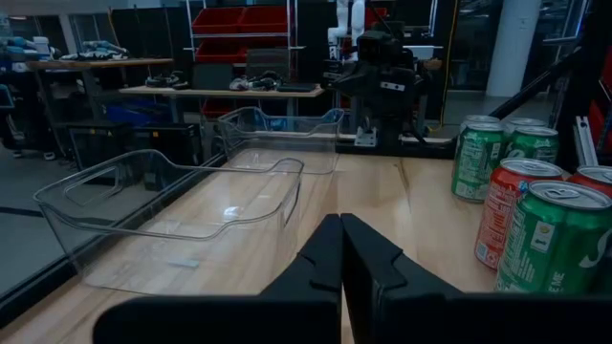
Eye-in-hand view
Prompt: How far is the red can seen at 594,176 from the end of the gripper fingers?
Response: From the end effector fingertips to the red can seen at 594,176 it is 32.6 cm.

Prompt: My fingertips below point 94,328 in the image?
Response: No.

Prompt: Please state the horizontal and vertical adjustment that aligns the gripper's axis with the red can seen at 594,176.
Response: In the gripper's own frame, pointing the fingers straight at the red can seen at 594,176 calls for a shift of 26.6 cm right and 4.6 cm down.

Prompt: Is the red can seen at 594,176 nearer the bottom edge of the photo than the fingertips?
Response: No.

